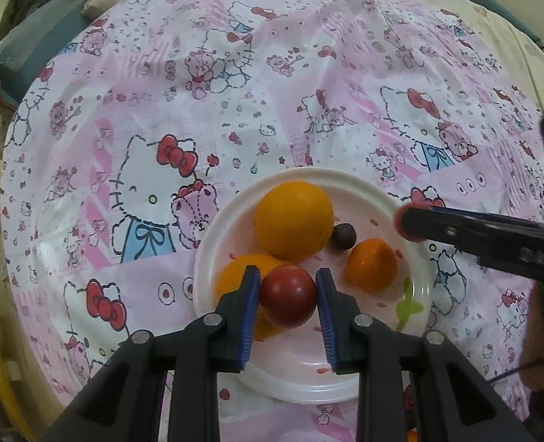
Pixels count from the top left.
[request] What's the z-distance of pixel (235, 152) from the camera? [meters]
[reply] Approximately 0.224 meters.
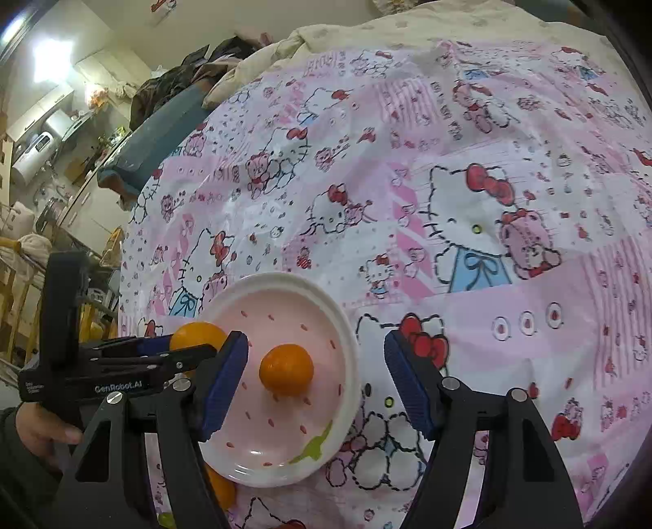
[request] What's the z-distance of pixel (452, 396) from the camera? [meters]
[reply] Approximately 0.066 meters.
